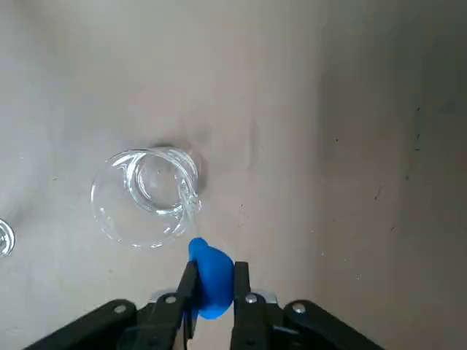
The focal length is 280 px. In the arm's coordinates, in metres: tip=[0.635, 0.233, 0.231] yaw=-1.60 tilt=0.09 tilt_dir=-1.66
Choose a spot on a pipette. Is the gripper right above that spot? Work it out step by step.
Pipette: at (210, 280)
Spot straight below the gripper: (219, 275)
Error right in the picture ~ -0.004 m
Error up in the picture ~ 0.006 m
Picture right, in the arm's axes = (cos(yaw), sin(yaw)) = (cos(-1.60), sin(-1.60)) = (-0.029, -1.000)
Picture up, in the arm's axes = (-sin(yaw), cos(yaw)) = (1.000, -0.029)
Move = error right * picture right + error up * picture up = -0.004 * (-0.029, -1.000) + 0.006 * (1.000, -0.029) = (0.006, 0.004) m
New position = tip + move = (0.635, 0.233) + (0.006, 0.004) = (0.641, 0.237) m
Length of the move = sqrt(0.006**2 + 0.004**2) = 0.007 m
Lined up (within 0.02 m)? 0.007 < 0.02, so yes
